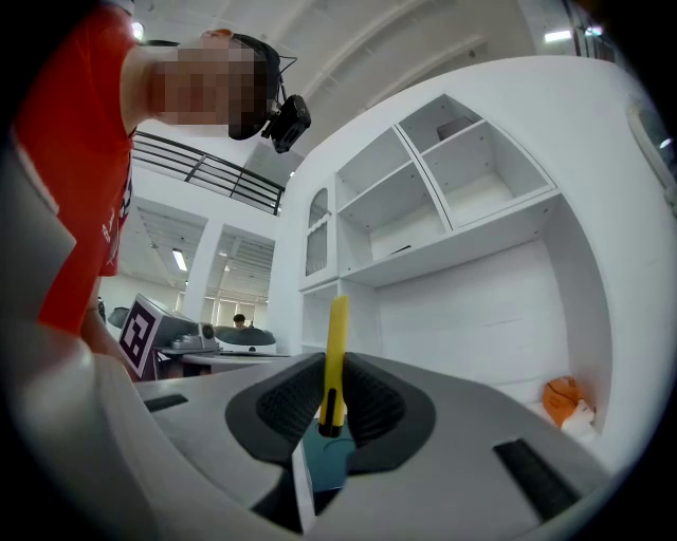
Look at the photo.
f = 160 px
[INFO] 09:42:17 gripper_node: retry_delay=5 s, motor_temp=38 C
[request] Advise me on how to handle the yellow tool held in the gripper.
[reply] Hold its handle, keeping any blade retracted.
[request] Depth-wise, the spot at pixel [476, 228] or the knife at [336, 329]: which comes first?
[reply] the knife at [336, 329]
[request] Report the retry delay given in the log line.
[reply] The retry delay is 5 s.
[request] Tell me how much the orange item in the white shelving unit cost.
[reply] I can't tell what it cost from the photo.
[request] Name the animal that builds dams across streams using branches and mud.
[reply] The beaver
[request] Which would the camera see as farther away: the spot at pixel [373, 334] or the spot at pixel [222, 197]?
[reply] the spot at pixel [222, 197]
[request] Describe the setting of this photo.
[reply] It is a bright indoor space with white walls, built-in white shelving and a railed upper level.
